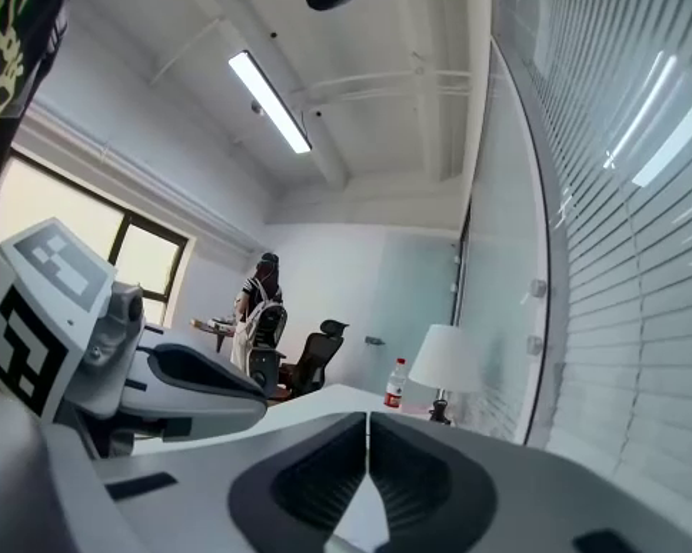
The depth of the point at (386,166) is 241.2 cm.
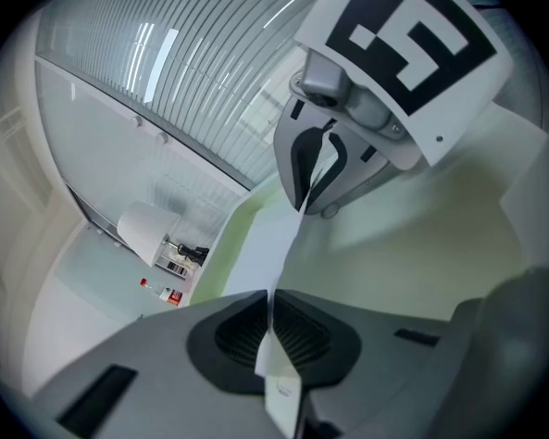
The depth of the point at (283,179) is 14.0 cm.
